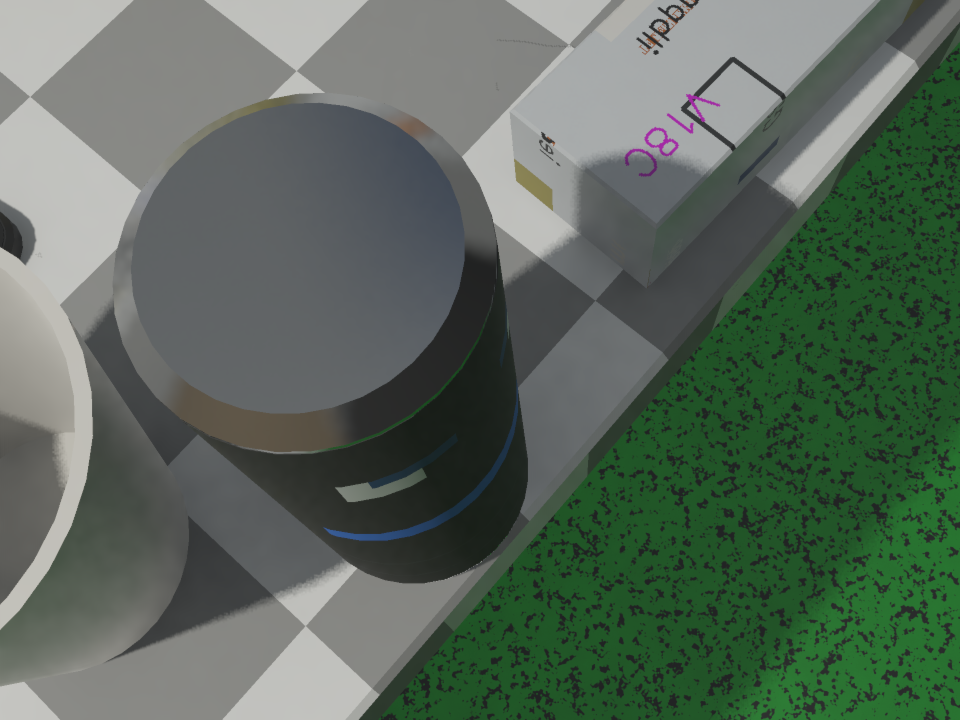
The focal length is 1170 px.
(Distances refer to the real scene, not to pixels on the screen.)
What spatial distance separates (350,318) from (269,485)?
40 mm

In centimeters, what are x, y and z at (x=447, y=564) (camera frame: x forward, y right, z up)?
(25.3, -0.7, -4.4)

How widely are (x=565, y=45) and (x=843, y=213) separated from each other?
85.0 cm

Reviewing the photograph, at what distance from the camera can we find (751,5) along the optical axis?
0.902ft

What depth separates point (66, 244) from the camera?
309 millimetres

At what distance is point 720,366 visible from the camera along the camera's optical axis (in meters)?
1.065

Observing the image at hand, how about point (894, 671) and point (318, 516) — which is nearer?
point (318, 516)

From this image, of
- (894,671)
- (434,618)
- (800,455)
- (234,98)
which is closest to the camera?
(434,618)

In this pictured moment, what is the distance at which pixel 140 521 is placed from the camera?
0.230 m

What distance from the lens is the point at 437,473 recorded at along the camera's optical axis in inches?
7.21

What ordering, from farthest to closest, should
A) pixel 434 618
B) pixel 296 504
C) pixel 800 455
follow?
pixel 800 455 → pixel 434 618 → pixel 296 504

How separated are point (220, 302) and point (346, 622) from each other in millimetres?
137

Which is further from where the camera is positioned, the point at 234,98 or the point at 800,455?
the point at 800,455

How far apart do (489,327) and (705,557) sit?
89.2 cm

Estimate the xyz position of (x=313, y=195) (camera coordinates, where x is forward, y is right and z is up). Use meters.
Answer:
(0.158, -0.022, 0.022)

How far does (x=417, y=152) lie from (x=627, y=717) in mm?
888

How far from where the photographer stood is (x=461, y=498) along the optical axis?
20.7 centimetres

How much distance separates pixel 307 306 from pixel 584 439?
0.140 meters

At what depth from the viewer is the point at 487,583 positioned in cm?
29.0

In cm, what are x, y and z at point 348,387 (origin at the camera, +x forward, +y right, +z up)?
(14.9, -1.7, -0.4)

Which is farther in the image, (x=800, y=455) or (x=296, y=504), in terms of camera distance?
(x=800, y=455)

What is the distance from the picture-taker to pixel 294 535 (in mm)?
280

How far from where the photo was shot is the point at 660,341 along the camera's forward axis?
289 mm
